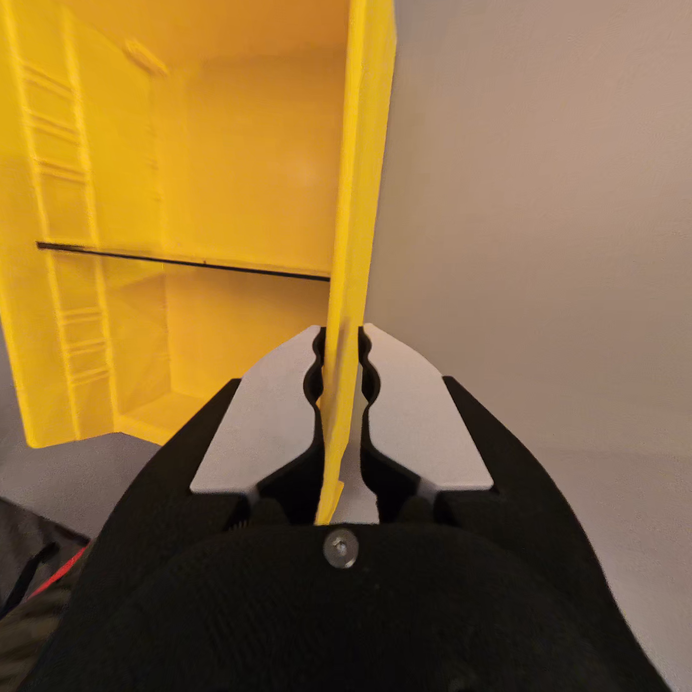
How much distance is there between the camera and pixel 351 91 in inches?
4.02

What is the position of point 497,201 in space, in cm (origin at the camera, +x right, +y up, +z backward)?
(9.0, 8.5, -17.1)

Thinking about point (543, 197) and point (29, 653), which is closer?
point (543, 197)

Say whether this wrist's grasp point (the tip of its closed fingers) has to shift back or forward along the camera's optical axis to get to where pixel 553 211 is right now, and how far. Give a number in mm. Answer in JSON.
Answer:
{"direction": "forward", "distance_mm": 19}

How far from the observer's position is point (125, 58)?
197 mm

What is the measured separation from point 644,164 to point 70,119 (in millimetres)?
330

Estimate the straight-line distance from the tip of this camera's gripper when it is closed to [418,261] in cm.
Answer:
8.4

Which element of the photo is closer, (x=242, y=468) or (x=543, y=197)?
(x=242, y=468)

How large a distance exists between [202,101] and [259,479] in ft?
0.858

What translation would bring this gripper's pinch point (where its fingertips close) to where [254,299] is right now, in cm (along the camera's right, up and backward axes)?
(-7.1, 3.0, -8.6)

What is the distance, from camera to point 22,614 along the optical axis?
15.26 inches

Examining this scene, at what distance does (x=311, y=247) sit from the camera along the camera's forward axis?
207 millimetres

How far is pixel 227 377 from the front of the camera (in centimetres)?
25.7

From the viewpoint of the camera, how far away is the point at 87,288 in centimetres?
20.5

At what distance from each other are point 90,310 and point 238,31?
0.674 ft

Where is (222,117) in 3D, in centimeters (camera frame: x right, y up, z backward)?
(-8.8, 16.2, -20.5)

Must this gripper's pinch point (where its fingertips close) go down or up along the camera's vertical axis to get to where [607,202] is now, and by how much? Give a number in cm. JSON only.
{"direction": "up", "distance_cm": 7.1}

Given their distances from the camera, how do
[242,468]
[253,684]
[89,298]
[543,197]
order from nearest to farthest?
[253,684], [242,468], [543,197], [89,298]

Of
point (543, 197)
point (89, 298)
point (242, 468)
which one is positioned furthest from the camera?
point (89, 298)

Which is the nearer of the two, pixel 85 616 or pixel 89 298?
pixel 85 616

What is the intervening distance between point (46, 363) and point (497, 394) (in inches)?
11.91

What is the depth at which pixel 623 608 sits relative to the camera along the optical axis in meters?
0.201

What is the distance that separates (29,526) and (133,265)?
295.6cm

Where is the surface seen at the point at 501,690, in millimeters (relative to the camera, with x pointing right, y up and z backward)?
(20, -44, -37)

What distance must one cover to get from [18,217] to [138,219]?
67 mm

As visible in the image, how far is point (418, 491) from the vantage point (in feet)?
0.212

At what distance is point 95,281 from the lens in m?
0.209
